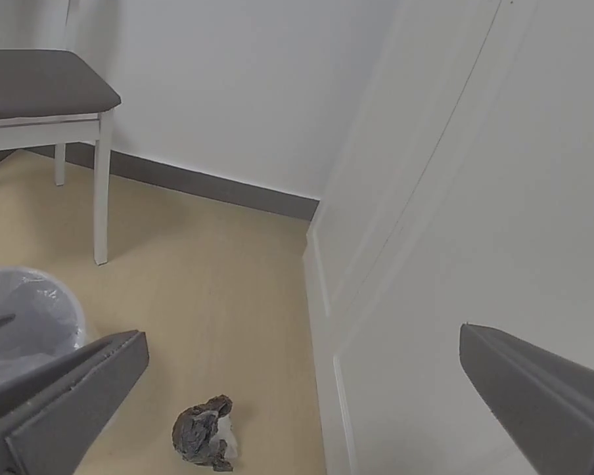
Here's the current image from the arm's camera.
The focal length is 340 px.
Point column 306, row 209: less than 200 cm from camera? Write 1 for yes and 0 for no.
1
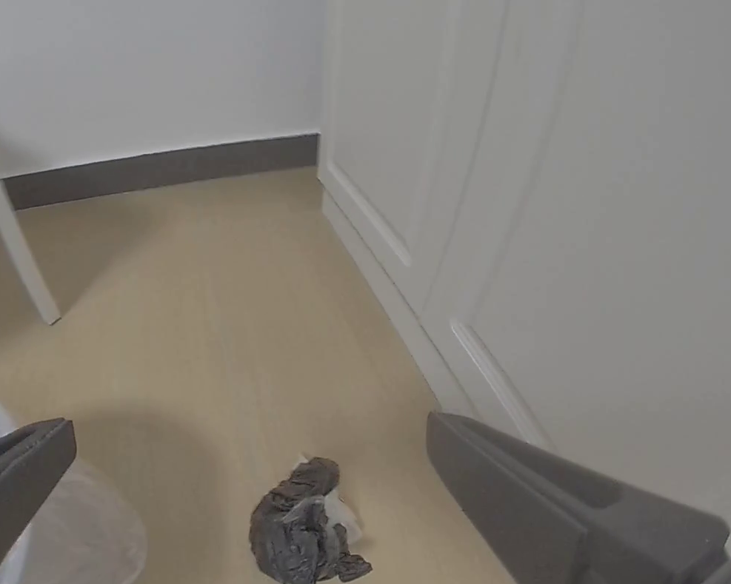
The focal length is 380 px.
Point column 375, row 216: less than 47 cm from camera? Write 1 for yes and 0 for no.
0
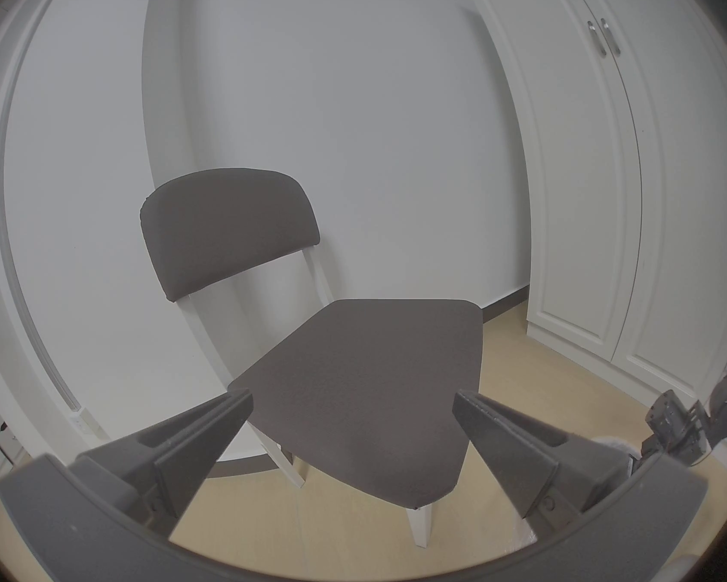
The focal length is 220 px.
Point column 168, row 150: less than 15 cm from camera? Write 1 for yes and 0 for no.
0
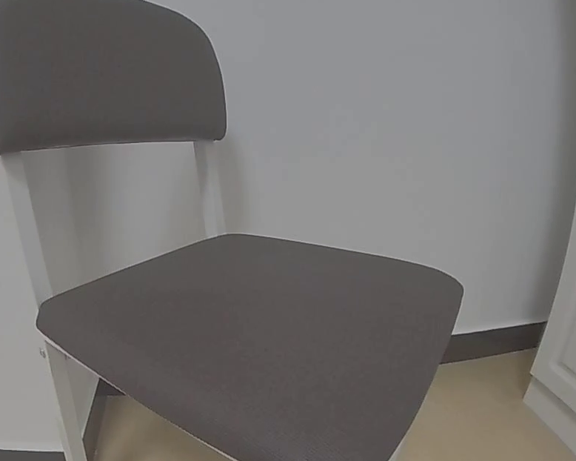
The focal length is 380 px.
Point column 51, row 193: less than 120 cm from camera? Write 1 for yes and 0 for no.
1
